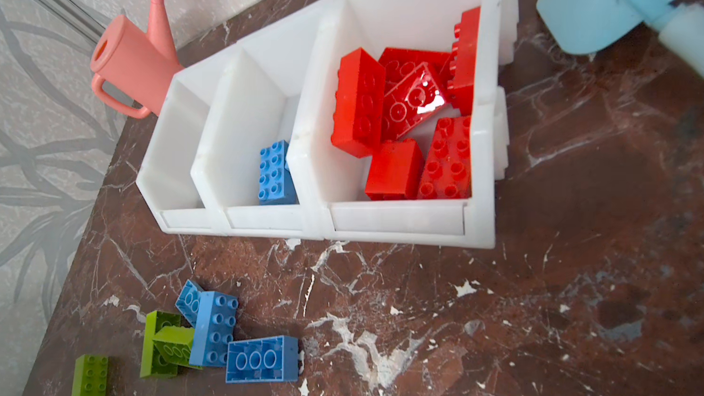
To pick up the blue lego seen at (x=214, y=326), how wide is it across? Answer in millimetres. approx. 35 mm
Would the red lego seen at (x=362, y=75) make it through a 19 mm-wide passage? nope
Which is closer to the camera if you compare the blue studded plastic brick seen at (x=262, y=359) and the blue lego seen at (x=214, y=326)? the blue studded plastic brick
What's nearer the camera in this picture, the red lego seen at (x=362, y=75) or the lime green lego seen at (x=91, y=365)? the red lego
Taking depth into account, what's the distance between the lime green lego seen at (x=91, y=365) and the blue lego seen at (x=214, y=326)? Answer in millimetres. approx. 239 mm
